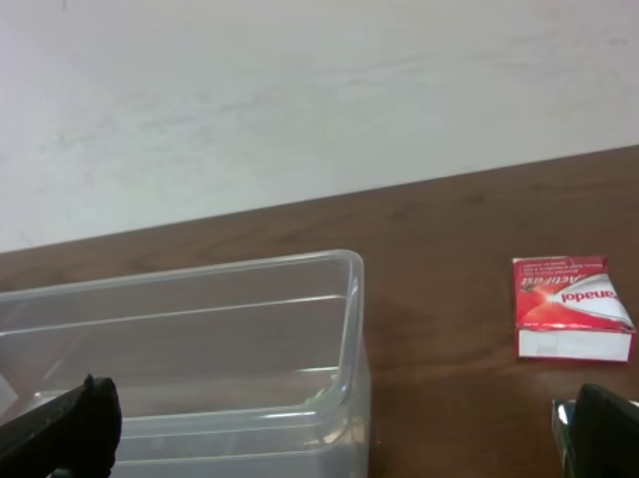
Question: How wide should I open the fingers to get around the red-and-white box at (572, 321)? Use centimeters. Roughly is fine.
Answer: 7

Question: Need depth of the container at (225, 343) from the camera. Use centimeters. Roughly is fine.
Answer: 33

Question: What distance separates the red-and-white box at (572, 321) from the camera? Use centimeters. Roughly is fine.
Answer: 29

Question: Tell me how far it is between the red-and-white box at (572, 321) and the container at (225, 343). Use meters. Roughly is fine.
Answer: 0.24

